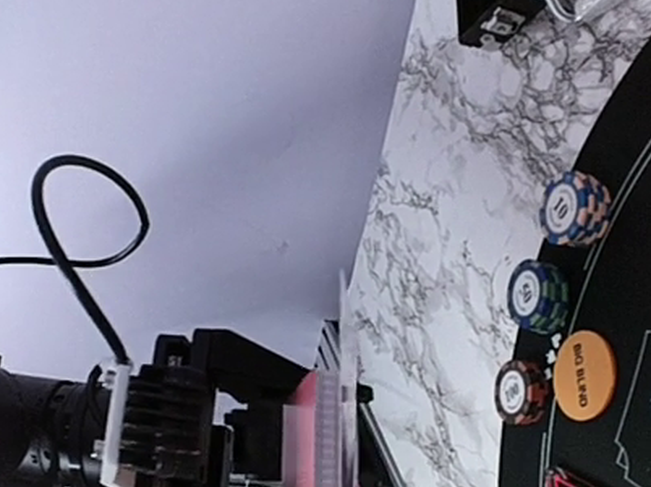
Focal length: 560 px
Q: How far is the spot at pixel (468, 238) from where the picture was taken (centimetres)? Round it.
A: Approximately 43 centimetres.
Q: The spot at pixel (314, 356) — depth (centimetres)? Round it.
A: Approximately 84 centimetres.
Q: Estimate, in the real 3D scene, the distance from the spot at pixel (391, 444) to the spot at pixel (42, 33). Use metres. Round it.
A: Approximately 0.60 metres.
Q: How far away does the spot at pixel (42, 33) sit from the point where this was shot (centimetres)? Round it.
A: Approximately 57 centimetres.
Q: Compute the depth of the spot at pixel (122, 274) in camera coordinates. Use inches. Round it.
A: Approximately 29 inches.
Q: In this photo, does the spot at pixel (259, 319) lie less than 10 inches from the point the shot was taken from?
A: Nope.
